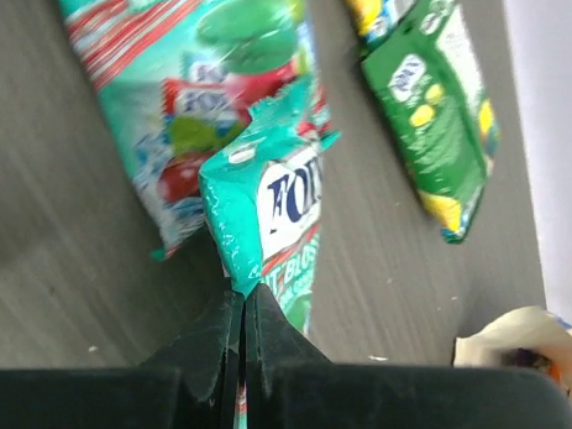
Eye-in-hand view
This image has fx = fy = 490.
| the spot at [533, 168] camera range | 57.3 centimetres |
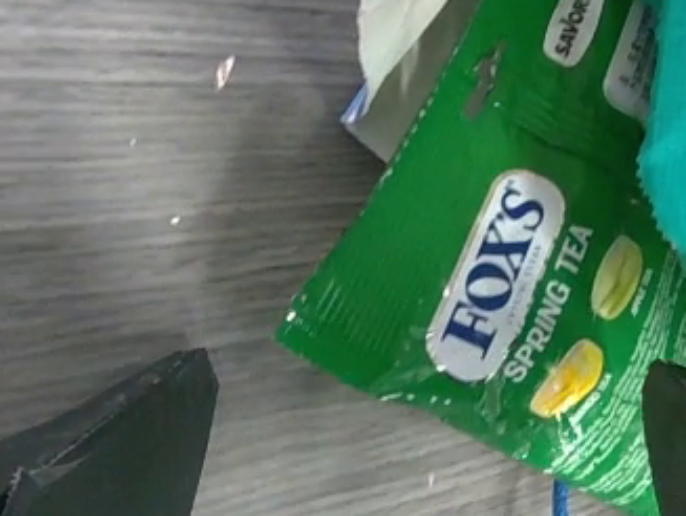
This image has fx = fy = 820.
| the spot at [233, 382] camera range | 16.0 centimetres |
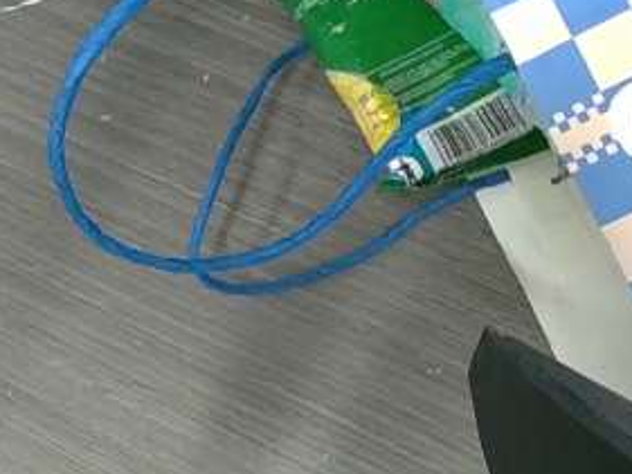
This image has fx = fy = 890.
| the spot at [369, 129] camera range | 29.6 centimetres |
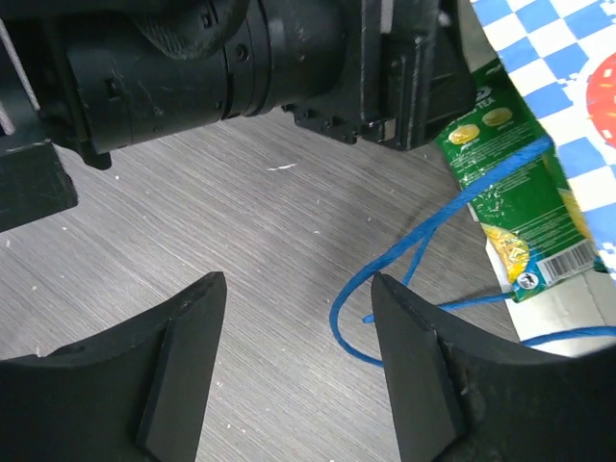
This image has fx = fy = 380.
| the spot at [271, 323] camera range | 30.3 centimetres |
